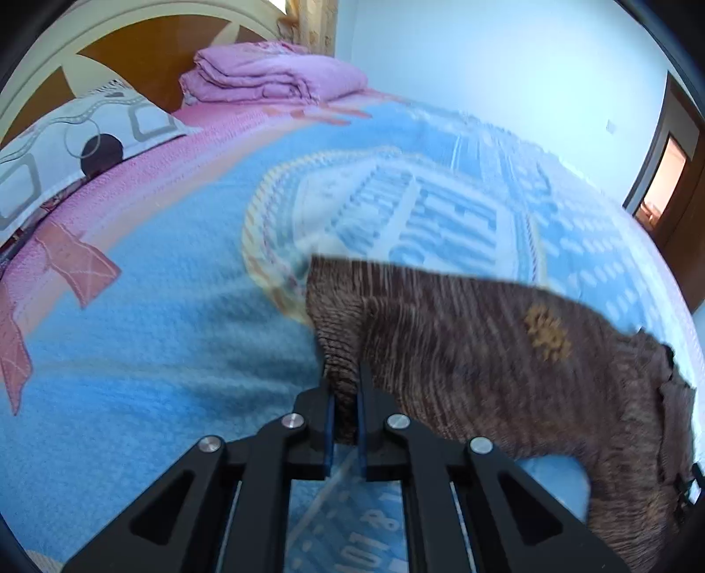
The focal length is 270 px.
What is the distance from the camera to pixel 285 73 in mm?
494

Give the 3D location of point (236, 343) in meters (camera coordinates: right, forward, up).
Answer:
(-0.060, 0.142, -0.024)

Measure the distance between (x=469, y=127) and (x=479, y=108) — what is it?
47.09 inches

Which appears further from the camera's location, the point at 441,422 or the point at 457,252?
the point at 457,252

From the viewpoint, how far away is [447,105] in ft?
4.647

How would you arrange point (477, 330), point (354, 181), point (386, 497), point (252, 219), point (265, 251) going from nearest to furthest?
point (386, 497)
point (477, 330)
point (265, 251)
point (252, 219)
point (354, 181)

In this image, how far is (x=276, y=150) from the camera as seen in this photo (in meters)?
0.315

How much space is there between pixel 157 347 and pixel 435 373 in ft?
0.525

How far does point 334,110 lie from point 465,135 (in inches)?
12.79

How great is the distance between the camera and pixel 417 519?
41 millimetres

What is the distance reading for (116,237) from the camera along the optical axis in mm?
180

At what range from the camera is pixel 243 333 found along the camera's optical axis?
14.7cm

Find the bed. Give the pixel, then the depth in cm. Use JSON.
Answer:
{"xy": [154, 344], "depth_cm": 12.9}

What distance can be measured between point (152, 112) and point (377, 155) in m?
0.402

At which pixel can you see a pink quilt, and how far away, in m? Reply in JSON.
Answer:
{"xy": [273, 73], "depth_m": 0.496}

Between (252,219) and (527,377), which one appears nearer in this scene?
(527,377)

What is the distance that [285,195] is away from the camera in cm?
24.8

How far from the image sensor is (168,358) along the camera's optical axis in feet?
0.414

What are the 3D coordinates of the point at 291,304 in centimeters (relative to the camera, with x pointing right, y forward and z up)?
(-3.2, 16.6, -0.3)
